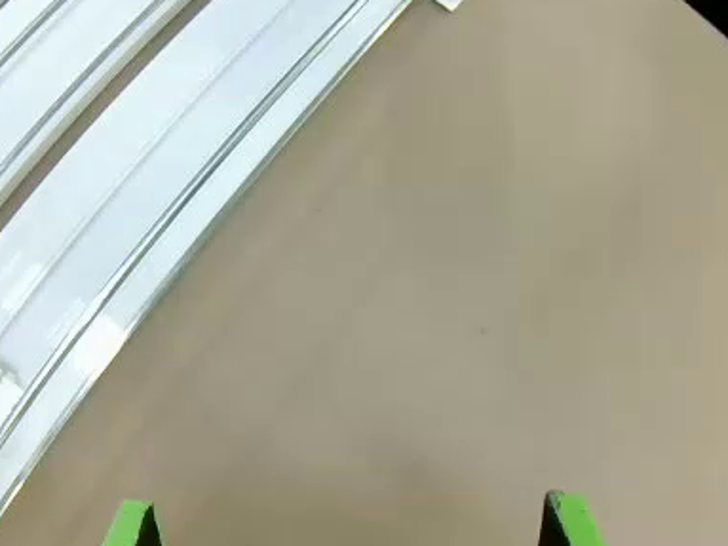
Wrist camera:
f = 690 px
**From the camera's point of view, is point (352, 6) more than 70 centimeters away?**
nope

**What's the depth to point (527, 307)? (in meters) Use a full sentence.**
Looking through the camera, point (527, 307) is about 0.269 meters away.

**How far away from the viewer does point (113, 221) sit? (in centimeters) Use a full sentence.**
The estimated depth of point (113, 221) from the camera is 24.5 centimeters.

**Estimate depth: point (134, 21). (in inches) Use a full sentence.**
Point (134, 21) has a depth from the camera of 10.4 inches.

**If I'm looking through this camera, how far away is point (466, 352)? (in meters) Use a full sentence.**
The distance from the camera to point (466, 352) is 0.260 meters.

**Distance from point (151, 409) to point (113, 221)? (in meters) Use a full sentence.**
A straight line from point (113, 221) to point (151, 409) would be 0.071 meters long.

